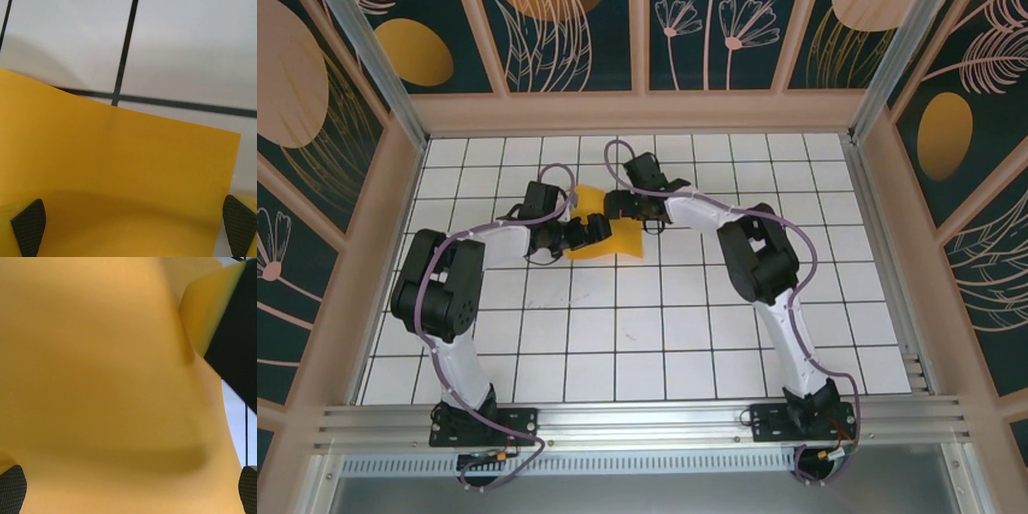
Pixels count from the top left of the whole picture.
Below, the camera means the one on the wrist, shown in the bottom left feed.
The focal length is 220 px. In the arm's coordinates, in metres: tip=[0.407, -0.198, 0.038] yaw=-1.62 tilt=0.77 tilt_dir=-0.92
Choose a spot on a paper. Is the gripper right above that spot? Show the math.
Paper: pixel (90, 382)
Going straight down, the gripper lands at: (98, 459)
Offset right in the image ~ -0.004 m
Offset up in the image ~ 0.040 m
Image right, in the arm's axes = (cos(yaw), sin(yaw)) = (cos(-1.62), sin(-1.62)) = (-0.049, -0.999)
Image up, in the arm's axes = (-sin(yaw), cos(yaw)) = (0.999, -0.049)
Move = offset right * image right + offset up * image up = -0.004 * (-0.049, -0.999) + 0.040 * (0.999, -0.049) = (0.040, 0.002) m
New position = tip + move = (0.407, -0.198) + (0.040, 0.002) = (0.447, -0.196) m
Distance to move = sqrt(0.040**2 + 0.002**2) = 0.040 m
Lined up (within 0.02 m)? 0.040 >= 0.02, so no
